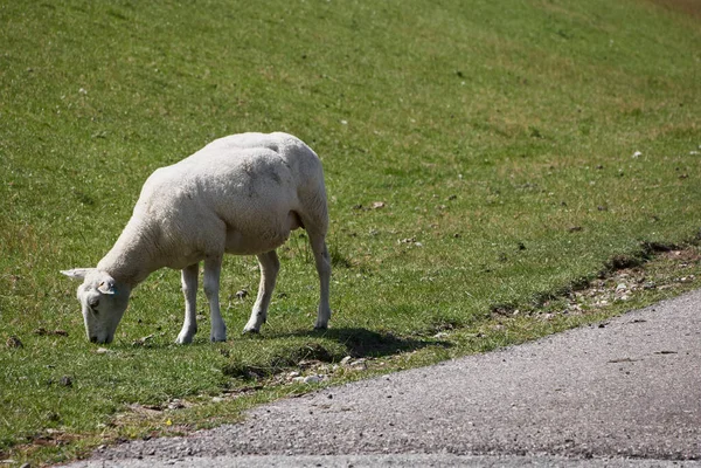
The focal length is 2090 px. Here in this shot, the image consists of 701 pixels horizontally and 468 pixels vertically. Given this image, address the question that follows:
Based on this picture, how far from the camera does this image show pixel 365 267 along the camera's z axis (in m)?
31.9

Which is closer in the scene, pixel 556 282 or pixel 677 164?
pixel 556 282

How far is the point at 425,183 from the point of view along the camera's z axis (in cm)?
4556

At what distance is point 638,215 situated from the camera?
37531 mm

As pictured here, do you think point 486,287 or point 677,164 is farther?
point 677,164

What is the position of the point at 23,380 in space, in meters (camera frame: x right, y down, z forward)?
(-2.89, 1.30, 18.55)

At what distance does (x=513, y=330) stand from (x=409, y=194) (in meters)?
19.3

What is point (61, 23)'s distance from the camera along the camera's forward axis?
5422 centimetres

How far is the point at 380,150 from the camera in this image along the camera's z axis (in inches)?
1954

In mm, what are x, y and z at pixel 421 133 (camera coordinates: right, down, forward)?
(1811, -2559, 53656)

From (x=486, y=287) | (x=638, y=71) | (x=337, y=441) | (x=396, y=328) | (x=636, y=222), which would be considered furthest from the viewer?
(x=638, y=71)

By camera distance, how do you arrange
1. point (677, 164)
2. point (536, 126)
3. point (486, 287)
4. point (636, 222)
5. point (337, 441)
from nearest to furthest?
point (337, 441) → point (486, 287) → point (636, 222) → point (677, 164) → point (536, 126)

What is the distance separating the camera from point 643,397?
17.4 m

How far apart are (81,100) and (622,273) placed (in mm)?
19641

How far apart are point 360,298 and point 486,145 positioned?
25.6m

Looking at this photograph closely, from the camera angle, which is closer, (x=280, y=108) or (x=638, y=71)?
(x=280, y=108)

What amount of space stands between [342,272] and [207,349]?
401 inches

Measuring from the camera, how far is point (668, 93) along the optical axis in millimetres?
69750

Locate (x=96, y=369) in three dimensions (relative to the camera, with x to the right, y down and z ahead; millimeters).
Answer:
(-2362, 1254, 19469)

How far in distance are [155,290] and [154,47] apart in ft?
88.8

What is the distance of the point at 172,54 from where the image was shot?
55625 mm

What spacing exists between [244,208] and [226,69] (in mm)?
32891

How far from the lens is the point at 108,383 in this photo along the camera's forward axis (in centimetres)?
1864
